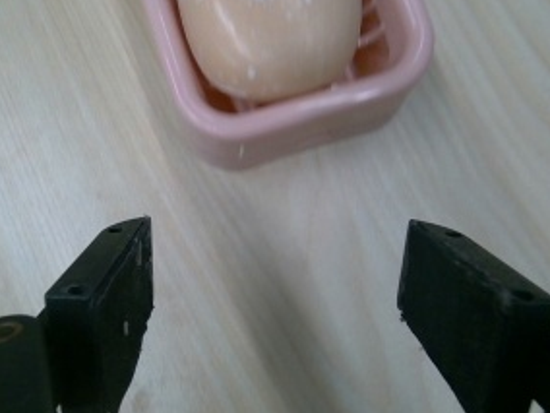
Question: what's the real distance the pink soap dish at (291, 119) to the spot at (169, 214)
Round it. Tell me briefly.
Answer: 6 cm

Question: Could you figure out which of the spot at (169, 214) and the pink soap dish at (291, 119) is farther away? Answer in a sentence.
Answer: It's the spot at (169, 214).

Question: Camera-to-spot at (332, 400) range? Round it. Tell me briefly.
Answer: About 15 cm from the camera.

